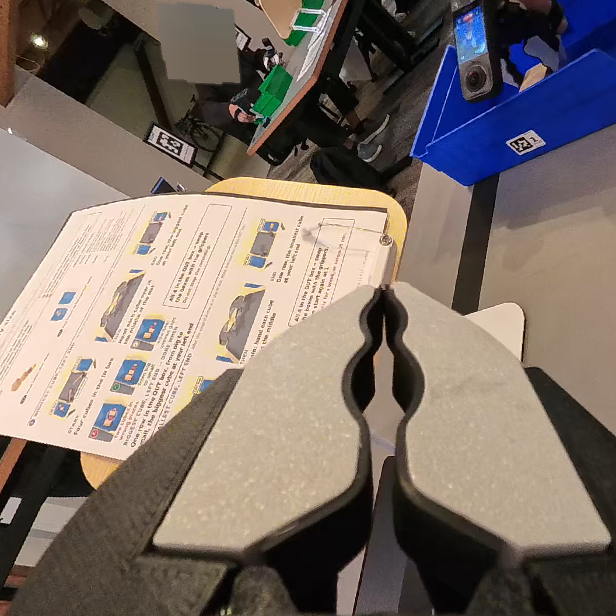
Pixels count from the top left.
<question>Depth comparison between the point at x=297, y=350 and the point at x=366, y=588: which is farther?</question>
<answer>the point at x=366, y=588</answer>
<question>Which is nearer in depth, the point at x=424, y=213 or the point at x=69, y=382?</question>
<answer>the point at x=69, y=382</answer>
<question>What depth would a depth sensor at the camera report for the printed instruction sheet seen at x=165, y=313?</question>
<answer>19.1 in</answer>
